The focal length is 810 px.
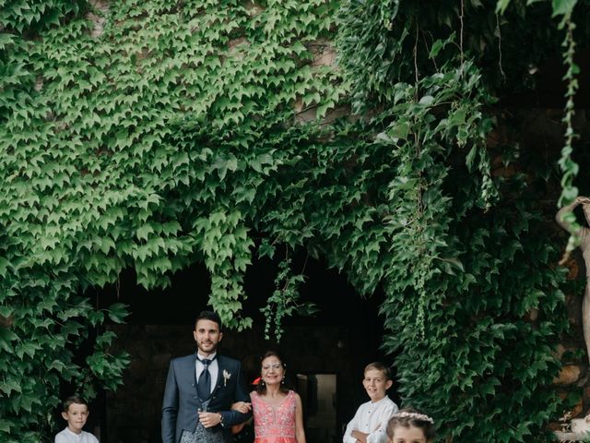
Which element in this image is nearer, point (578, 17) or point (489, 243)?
point (578, 17)

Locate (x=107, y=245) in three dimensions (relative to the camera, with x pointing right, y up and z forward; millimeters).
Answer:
(-1415, -177, 6109)

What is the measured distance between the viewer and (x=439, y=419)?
573 cm

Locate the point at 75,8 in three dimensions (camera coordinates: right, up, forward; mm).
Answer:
(-1694, 1637, 6242)

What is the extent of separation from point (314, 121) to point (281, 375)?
75.7 inches

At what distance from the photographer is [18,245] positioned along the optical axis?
19.9 ft

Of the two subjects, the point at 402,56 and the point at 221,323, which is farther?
the point at 221,323

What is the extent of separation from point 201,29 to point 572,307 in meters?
3.48

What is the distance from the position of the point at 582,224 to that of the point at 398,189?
4.44 feet

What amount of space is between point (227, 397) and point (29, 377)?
5.19 ft

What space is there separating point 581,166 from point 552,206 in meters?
0.35

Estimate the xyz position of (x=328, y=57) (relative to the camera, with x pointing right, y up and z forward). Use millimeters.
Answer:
(262, 1273, 6301)

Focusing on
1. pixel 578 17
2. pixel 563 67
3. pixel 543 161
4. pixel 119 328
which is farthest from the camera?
pixel 119 328

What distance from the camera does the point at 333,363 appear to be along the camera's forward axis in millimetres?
10508

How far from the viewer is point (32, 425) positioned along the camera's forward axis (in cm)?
605

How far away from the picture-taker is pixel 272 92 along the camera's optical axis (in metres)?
6.23

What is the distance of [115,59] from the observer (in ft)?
20.5

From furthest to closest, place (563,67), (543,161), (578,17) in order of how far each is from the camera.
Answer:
(543,161) → (563,67) → (578,17)

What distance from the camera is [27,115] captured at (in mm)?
6102

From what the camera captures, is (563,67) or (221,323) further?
(221,323)

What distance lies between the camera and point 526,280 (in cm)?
575

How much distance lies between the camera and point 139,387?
10234mm

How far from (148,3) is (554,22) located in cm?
327
